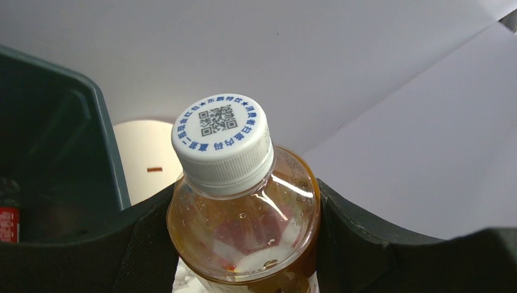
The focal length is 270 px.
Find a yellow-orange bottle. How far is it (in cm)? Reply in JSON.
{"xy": [242, 213], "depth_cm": 9.4}
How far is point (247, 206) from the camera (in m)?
0.094
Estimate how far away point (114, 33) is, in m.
0.310
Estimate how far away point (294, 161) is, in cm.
11.3
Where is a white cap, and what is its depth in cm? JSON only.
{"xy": [221, 140], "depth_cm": 8.2}
